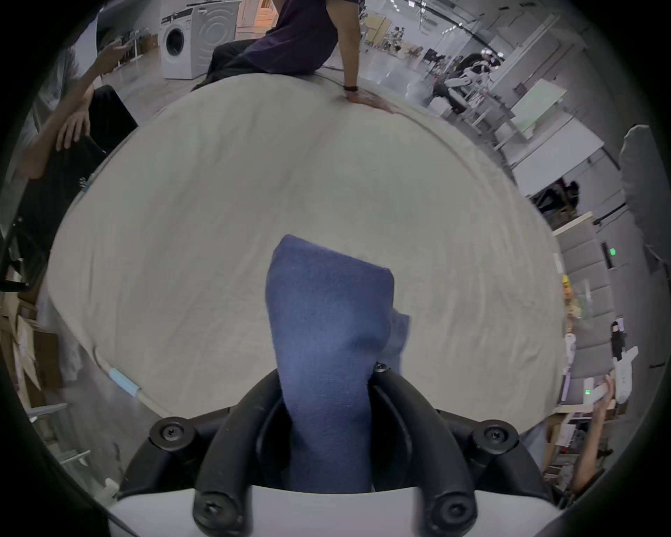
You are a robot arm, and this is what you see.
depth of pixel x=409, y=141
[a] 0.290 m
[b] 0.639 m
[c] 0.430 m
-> c
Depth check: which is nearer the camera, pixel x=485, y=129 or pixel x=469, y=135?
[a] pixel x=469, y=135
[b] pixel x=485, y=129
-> a
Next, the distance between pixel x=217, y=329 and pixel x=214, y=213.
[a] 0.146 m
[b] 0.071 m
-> a
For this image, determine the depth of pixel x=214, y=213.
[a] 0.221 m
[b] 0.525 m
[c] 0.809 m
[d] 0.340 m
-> a
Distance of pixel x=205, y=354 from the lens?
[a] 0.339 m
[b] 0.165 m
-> b
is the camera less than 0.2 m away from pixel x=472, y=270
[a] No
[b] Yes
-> a
